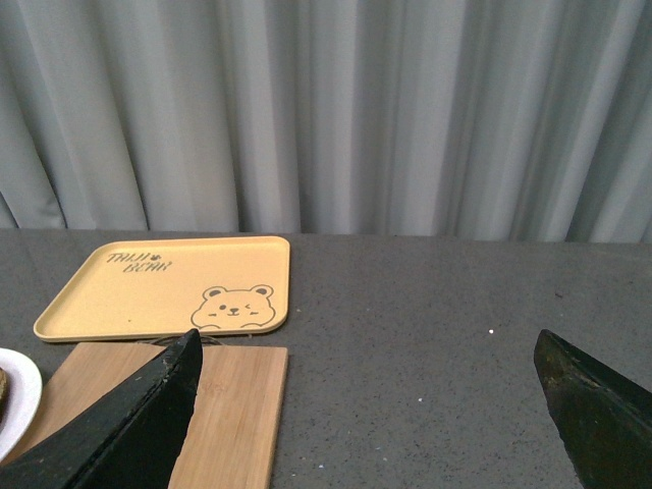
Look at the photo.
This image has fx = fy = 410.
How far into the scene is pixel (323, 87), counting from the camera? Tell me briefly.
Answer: From the lens, pixel (323, 87) is about 63 cm away.
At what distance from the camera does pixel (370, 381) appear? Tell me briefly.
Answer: Pixel (370, 381) appears at a camera distance of 43 cm.
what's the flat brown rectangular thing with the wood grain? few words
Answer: a wooden board
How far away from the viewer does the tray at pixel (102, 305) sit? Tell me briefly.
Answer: From the viewpoint of this photo, the tray at pixel (102, 305) is 54 cm away.
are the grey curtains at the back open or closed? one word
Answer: Closed
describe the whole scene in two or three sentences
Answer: A dark speckled tabletop stands in front of grey curtains. On its left side are a pale yellow tray with a bear drawing, a plain wooden board in front of it, and part of a white plate with something brown on it at the edge. Two dark gripper fingers reach in from the lower left and right, and the right side of the table is mostly clear.
